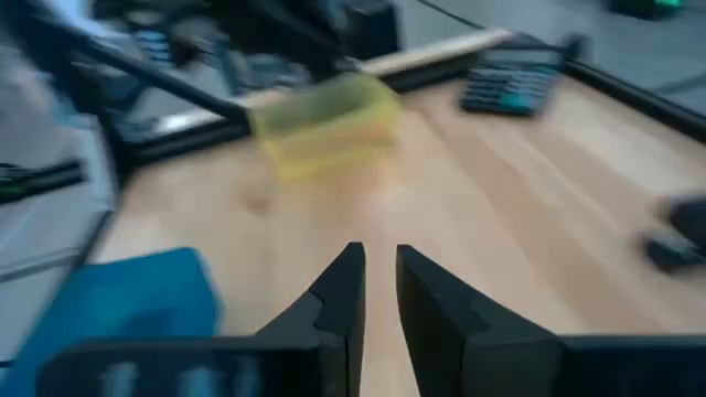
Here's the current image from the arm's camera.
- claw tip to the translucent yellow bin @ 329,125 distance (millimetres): 375
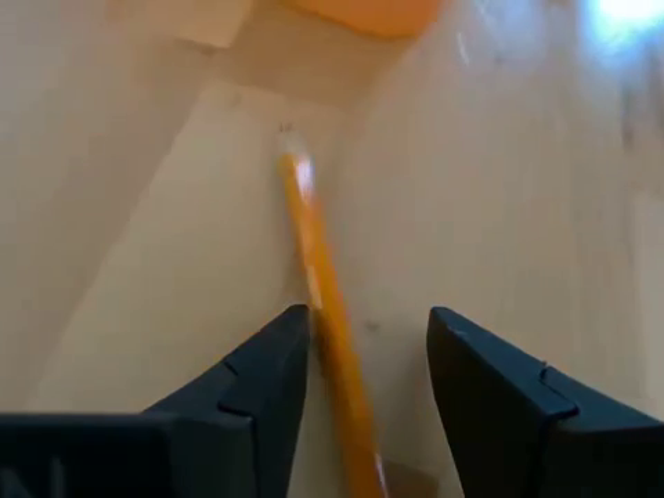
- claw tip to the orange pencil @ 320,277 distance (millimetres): 18
